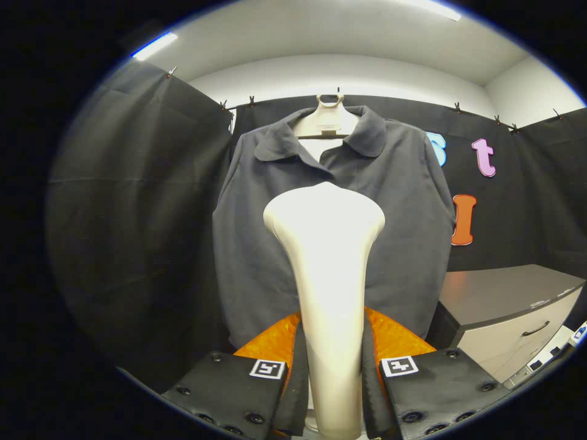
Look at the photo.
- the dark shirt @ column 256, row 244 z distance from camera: 356 mm
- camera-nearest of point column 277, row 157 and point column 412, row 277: point column 412, row 277
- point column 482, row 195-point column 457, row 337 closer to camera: point column 457, row 337
